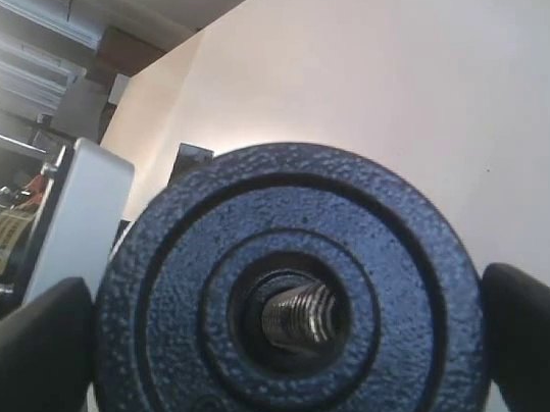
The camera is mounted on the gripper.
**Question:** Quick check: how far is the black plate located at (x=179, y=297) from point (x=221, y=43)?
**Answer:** about 0.890 metres

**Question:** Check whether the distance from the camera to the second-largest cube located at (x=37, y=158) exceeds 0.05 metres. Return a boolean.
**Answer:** second-largest cube not visible

